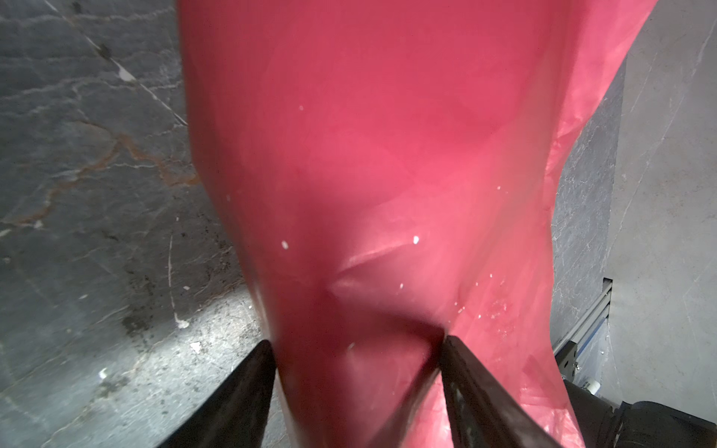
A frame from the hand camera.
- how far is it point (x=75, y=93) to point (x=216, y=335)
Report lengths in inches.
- About 4.0 in, straight-line.
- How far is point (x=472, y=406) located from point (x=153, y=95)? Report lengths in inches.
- I get 5.7 in.
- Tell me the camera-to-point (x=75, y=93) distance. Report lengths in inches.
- 3.3 in.
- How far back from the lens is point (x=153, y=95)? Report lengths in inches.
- Looks like 3.8 in.
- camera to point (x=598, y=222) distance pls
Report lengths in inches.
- Depth: 17.0 in.
